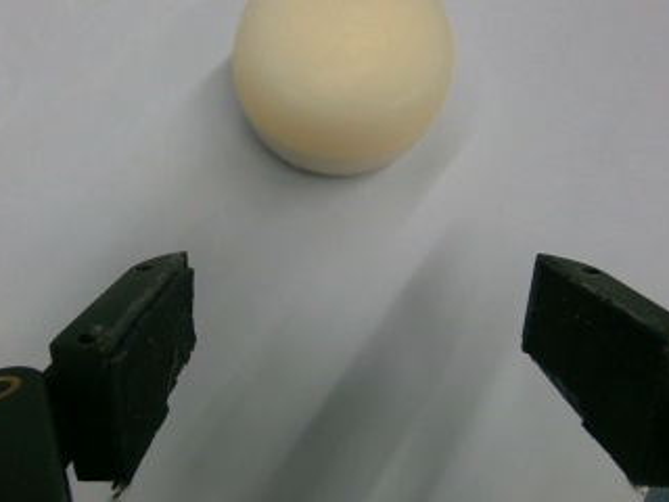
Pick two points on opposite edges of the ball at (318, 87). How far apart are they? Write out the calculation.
Physical size: about 6.4 cm
Edge pixels: (235, 87), (448, 87)
Size in pixels = 448 - 235 = 213 px
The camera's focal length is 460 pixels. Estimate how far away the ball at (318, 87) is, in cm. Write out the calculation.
Distance from the camera = focal length * physical size / size in pixels = 460 * 6.4 / 213 = 13.8 cm
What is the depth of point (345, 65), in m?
0.129
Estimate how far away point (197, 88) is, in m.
0.165
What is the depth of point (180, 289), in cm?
8.6
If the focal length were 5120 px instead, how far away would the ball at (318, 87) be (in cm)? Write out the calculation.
Distance from the camera = focal length * physical size / size in pixels = 5120 * 6.4 / 213 = 153.8 cm
